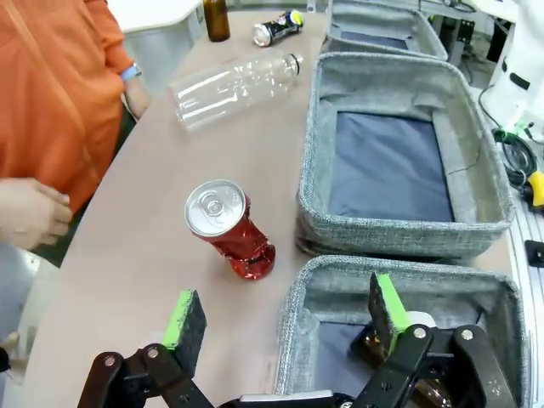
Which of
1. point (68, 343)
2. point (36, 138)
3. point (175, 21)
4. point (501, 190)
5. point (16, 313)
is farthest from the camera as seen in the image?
point (16, 313)

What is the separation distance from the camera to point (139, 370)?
0.09 metres

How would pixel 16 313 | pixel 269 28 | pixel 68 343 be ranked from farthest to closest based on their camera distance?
1. pixel 16 313
2. pixel 269 28
3. pixel 68 343

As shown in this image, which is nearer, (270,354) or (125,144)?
(270,354)

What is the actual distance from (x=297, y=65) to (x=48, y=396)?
2.017 ft

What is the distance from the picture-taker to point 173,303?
1.047 ft

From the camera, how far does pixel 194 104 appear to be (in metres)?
0.44

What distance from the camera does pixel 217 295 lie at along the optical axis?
323 mm

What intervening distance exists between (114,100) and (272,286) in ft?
1.35

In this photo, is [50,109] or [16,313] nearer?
[50,109]

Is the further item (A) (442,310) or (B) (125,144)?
(B) (125,144)

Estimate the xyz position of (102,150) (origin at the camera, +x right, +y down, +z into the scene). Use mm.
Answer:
(-295, -103, 473)

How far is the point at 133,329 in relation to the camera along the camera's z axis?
0.30 metres

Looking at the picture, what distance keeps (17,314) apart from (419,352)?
5.486 ft

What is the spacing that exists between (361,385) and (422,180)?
10.62 inches

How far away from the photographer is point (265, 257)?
31.7cm

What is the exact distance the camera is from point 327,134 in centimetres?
42.7

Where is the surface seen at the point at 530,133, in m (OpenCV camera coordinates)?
(0.658, -0.194, 0.567)

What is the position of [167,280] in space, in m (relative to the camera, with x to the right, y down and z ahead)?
(-0.120, 0.082, 0.335)

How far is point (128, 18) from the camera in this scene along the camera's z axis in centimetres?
88.7

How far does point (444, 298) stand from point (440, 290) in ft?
0.12

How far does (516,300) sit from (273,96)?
0.47 metres

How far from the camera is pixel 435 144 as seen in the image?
0.42 m
